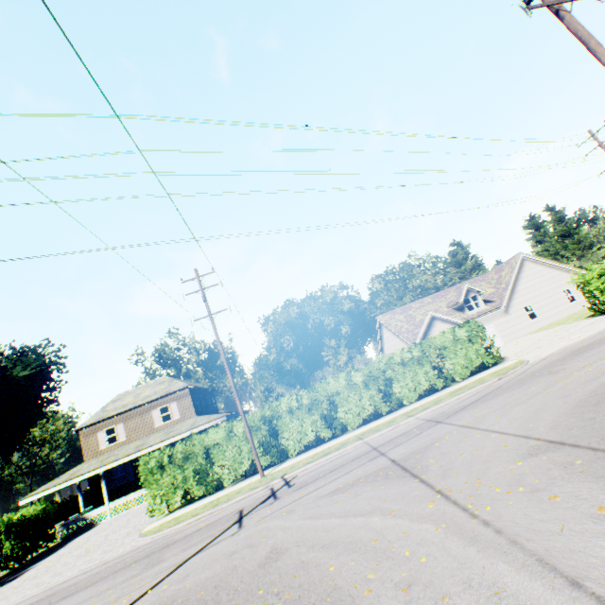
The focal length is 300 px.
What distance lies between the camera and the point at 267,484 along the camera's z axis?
13.2 meters

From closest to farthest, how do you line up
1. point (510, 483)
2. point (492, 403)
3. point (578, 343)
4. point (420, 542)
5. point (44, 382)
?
1. point (420, 542)
2. point (510, 483)
3. point (492, 403)
4. point (578, 343)
5. point (44, 382)

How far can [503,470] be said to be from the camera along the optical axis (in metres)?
6.24

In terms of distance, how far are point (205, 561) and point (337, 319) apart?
7133 centimetres

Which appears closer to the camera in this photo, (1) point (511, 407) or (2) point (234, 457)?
(1) point (511, 407)

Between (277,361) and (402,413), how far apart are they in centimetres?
5082

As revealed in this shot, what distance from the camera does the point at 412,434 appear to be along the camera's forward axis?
11.8 m

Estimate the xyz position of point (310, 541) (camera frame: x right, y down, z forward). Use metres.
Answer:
(0.18, 5.28, 6.69)

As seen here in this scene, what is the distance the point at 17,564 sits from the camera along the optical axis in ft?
67.7

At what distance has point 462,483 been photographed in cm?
640

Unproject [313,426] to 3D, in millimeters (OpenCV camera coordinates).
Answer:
(614, 7018, 17078)

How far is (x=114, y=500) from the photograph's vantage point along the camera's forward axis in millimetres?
25812

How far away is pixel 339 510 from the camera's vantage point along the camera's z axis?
7602 mm

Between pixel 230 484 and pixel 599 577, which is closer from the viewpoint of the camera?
pixel 599 577

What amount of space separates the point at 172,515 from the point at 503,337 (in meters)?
31.0

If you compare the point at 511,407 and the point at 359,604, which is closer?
the point at 359,604

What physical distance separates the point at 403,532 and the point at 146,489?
50.4 feet

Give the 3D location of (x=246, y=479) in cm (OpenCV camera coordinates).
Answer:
(-299, 942, 1608)

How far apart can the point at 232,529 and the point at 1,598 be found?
12.3 meters

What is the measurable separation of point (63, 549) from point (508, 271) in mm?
43646

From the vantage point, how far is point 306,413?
1739 cm

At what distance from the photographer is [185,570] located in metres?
7.97

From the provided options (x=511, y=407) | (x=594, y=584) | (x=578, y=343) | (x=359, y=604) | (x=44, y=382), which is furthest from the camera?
(x=44, y=382)
